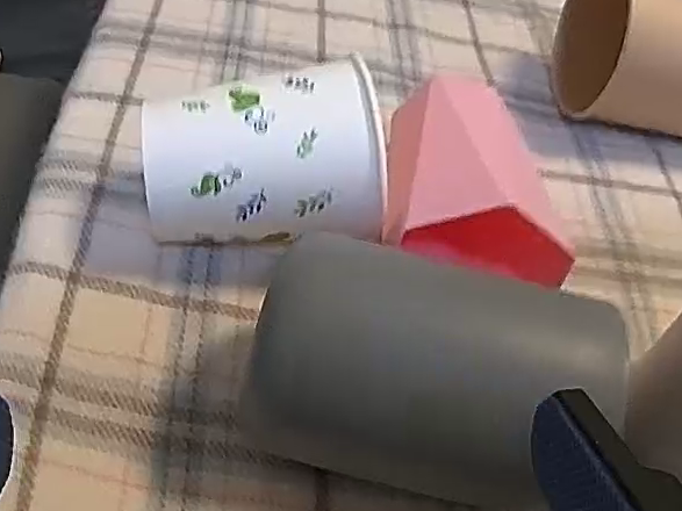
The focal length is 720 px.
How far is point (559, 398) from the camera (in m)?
0.106
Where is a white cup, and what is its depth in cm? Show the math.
Position in the image: (260, 157)
Edge pixels: (143, 151), (383, 147)
Span in the image = √((383 - 143)² + (151 - 147)²) = 240 px
Actual span ≈ 8.1 cm
Depth = focal length · actual span / span in the image = 720 · 8.1 / 240 = 24.3 cm
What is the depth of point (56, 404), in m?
0.222
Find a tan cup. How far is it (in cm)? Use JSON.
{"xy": [641, 57], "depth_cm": 30.0}
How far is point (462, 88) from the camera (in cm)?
28.1
